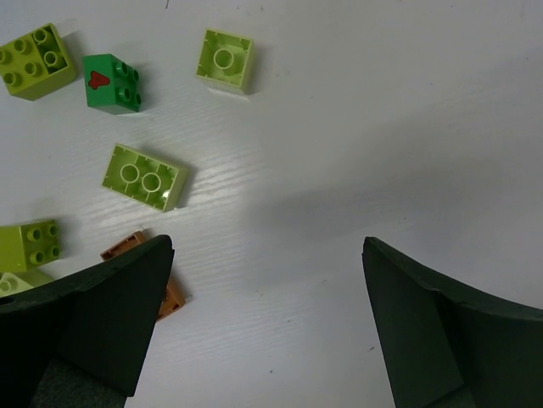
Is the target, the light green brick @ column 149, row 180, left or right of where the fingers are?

The light green brick @ column 149, row 180? left.

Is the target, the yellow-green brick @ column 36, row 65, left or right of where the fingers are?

The yellow-green brick @ column 36, row 65? left.

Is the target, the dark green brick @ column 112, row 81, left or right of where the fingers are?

The dark green brick @ column 112, row 81? left.

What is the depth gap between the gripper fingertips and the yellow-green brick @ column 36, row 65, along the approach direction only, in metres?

0.128 metres or so.

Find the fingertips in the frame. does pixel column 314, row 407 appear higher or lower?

In the frame, pixel column 314, row 407 appears lower than the fingertips.

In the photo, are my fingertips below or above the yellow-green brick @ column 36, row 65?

The fingertips appear below the yellow-green brick @ column 36, row 65 in the photo.

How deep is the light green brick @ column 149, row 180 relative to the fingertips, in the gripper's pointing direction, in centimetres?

Estimated 7.6 centimetres.

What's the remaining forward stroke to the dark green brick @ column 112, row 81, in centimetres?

The dark green brick @ column 112, row 81 is 11.0 centimetres ahead.

